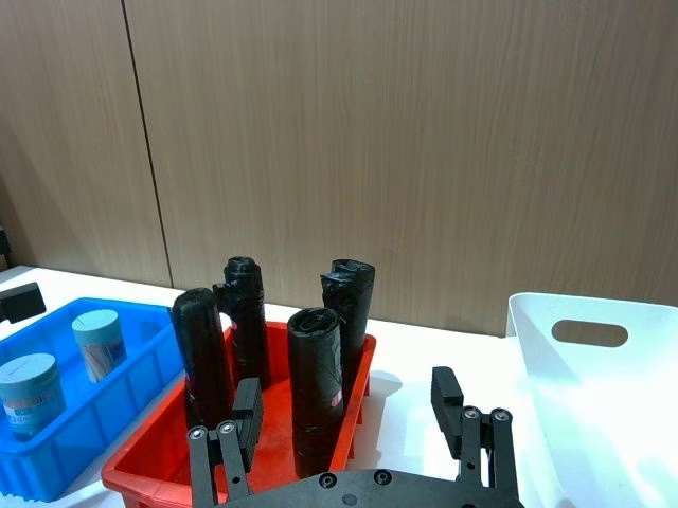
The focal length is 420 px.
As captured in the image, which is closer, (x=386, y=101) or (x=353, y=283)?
(x=353, y=283)

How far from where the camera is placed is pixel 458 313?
0.61 m

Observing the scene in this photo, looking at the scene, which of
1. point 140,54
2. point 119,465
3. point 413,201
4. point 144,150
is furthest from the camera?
point 144,150

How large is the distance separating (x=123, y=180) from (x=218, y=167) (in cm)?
19.5

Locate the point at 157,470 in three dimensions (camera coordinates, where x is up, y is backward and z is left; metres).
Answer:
(-0.189, -0.361, 0.157)

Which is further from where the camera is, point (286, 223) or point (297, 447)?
point (286, 223)

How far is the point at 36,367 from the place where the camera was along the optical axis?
1.321 ft

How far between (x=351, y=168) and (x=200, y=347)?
0.33m

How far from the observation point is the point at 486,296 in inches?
23.11

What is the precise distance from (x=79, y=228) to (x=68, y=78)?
26.6 centimetres

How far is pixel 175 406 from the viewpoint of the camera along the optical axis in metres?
0.38

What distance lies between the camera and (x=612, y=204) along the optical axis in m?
0.49

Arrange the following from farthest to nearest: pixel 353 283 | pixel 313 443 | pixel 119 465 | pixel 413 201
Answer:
1. pixel 413 201
2. pixel 353 283
3. pixel 313 443
4. pixel 119 465

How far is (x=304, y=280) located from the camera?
2.212 ft

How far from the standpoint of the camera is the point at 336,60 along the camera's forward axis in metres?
0.54

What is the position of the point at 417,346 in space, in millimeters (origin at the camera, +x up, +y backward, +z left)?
(-130, -586, -113)

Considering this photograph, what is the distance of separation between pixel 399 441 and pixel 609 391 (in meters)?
0.25

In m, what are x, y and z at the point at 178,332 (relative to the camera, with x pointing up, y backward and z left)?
(-0.069, -0.363, 0.139)

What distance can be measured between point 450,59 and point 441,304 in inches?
12.95

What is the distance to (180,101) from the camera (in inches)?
24.81

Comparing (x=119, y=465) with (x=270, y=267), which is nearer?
(x=119, y=465)

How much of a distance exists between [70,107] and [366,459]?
712 mm

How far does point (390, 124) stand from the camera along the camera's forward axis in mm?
545
